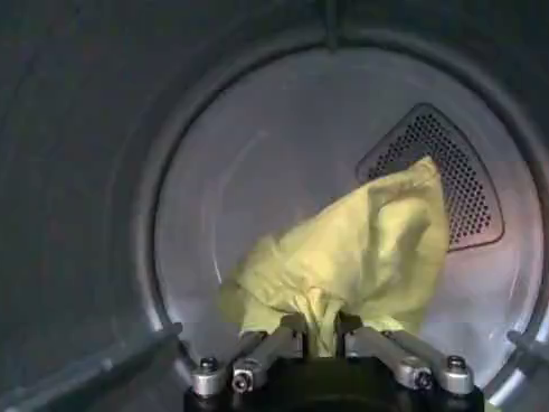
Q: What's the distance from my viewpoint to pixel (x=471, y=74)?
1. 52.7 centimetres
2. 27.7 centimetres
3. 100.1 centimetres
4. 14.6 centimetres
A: 1. 52.7 centimetres
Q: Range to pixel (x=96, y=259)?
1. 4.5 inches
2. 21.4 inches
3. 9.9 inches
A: 2. 21.4 inches
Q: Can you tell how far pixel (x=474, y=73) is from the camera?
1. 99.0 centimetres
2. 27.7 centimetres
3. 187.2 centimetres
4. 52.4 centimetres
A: 4. 52.4 centimetres
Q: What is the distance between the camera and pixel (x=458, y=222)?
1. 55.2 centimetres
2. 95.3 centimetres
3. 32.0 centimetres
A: 1. 55.2 centimetres
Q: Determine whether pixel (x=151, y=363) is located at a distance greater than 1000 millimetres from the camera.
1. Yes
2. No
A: 2. No
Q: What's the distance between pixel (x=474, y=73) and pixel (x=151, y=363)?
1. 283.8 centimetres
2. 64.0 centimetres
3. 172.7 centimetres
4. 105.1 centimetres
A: 2. 64.0 centimetres
